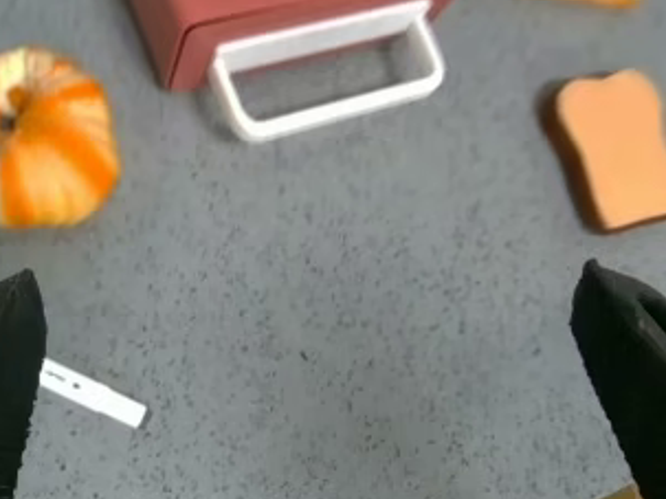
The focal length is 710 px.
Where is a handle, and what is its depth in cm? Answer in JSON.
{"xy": [269, 49], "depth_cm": 42.3}
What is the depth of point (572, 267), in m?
0.51
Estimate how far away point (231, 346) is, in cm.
43.2
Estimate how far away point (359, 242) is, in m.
0.47
